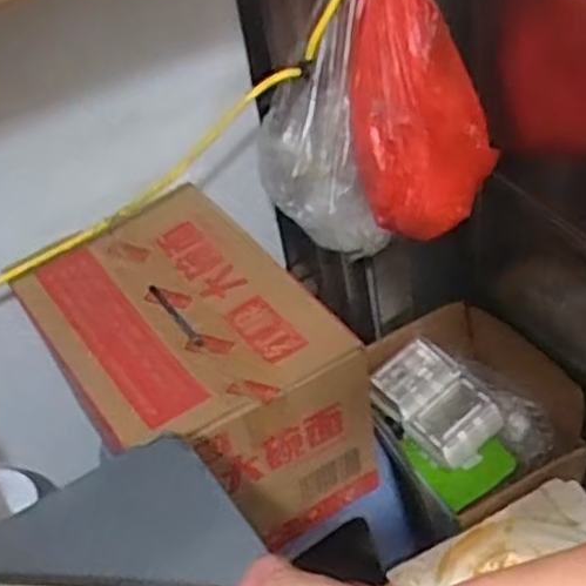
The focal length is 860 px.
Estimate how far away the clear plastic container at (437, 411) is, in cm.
120.0
